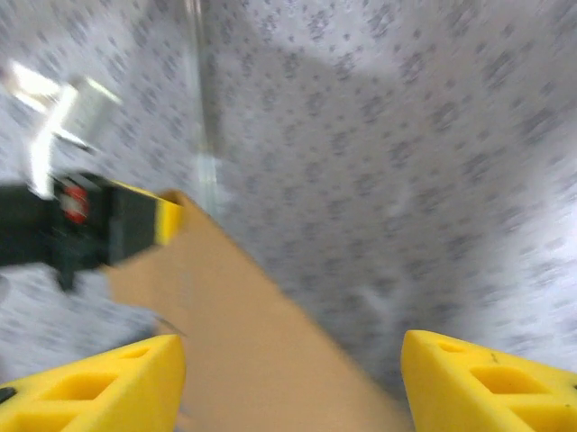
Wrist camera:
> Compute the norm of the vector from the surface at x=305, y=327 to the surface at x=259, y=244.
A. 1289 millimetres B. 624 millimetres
B. 624 millimetres
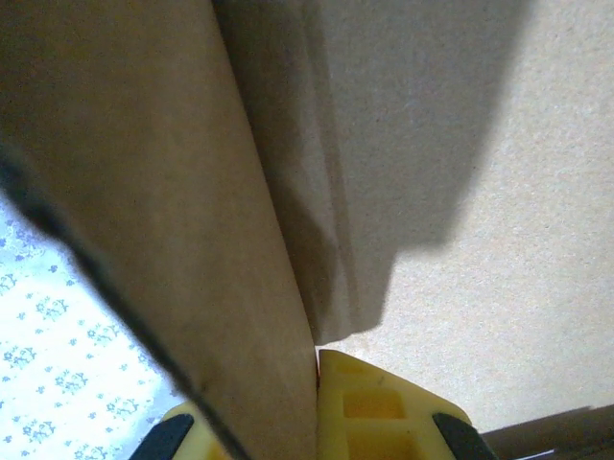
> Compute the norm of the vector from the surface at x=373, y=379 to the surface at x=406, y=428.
16 millimetres
